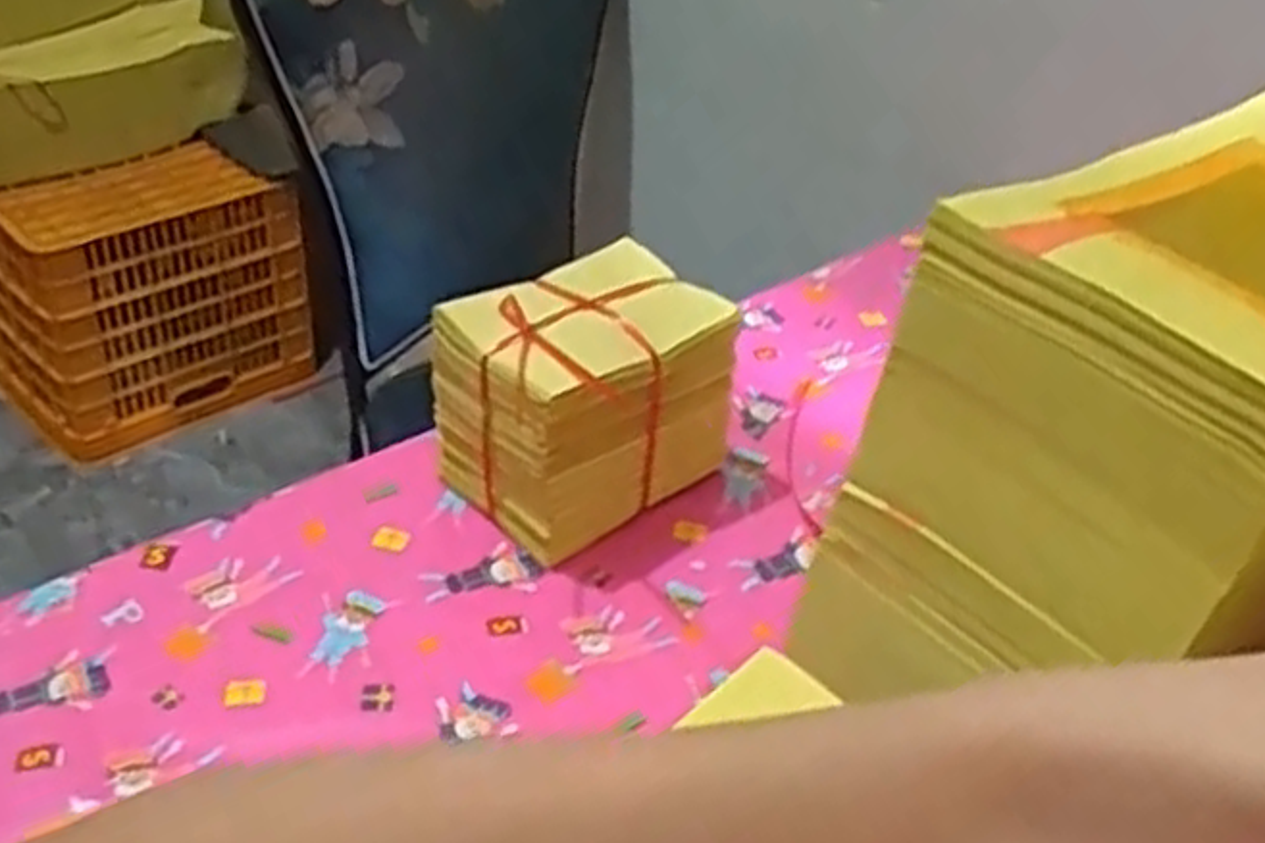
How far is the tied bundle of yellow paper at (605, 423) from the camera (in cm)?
84.1
